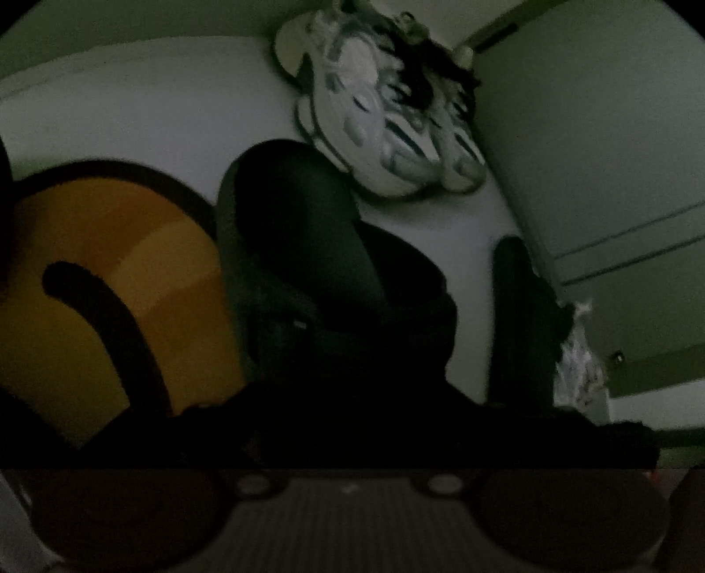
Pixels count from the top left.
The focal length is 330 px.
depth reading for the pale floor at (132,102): 7 inches
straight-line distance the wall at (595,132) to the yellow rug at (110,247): 26 inches
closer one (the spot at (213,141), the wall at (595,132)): the spot at (213,141)
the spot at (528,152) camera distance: 18 inches
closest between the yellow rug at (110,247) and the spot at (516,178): the yellow rug at (110,247)
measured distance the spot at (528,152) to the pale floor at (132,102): 23 inches
